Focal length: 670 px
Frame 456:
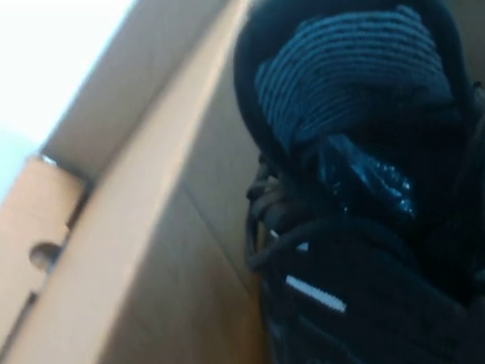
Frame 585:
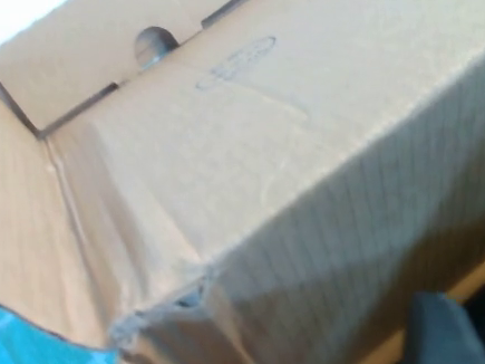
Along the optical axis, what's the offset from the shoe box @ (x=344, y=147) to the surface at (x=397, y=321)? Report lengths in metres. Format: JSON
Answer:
{"result_m": 0.091}
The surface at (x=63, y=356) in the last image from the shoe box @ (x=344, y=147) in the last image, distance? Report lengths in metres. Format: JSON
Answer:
{"result_m": 0.179}
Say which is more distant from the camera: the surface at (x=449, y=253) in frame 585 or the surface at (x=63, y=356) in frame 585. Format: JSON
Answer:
{"result": "surface at (x=63, y=356) in frame 585"}
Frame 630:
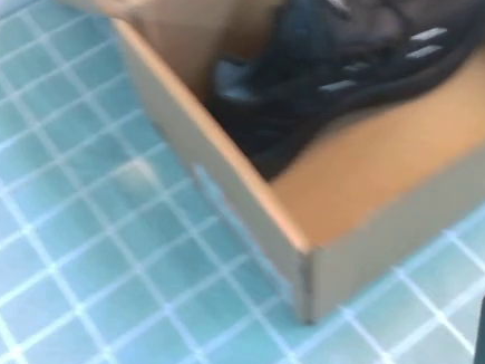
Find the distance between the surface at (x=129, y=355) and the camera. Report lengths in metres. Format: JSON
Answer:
{"result_m": 0.454}
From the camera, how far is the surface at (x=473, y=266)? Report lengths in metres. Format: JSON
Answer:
{"result_m": 0.462}
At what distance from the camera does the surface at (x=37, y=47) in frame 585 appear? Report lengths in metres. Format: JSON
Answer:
{"result_m": 0.293}
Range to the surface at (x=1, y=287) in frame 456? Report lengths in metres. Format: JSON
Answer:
{"result_m": 0.315}
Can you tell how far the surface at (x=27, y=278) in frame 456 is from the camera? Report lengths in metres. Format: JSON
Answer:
{"result_m": 0.321}
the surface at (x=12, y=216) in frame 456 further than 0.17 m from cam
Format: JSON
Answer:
{"result": true}
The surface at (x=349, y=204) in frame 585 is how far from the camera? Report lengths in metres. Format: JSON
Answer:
{"result_m": 0.138}
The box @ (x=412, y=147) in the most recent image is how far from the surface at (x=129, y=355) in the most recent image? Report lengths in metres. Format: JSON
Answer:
{"result_m": 0.259}
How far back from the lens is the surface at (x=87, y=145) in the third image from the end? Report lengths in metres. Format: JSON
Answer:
{"result_m": 0.349}
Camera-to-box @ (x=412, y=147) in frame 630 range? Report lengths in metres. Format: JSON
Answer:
{"result_m": 0.518}
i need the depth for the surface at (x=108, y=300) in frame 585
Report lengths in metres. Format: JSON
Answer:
{"result_m": 0.129}
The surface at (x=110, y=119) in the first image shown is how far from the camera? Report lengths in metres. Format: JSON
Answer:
{"result_m": 0.339}
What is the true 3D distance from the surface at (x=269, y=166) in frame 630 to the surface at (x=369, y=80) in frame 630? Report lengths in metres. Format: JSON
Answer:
{"result_m": 0.098}
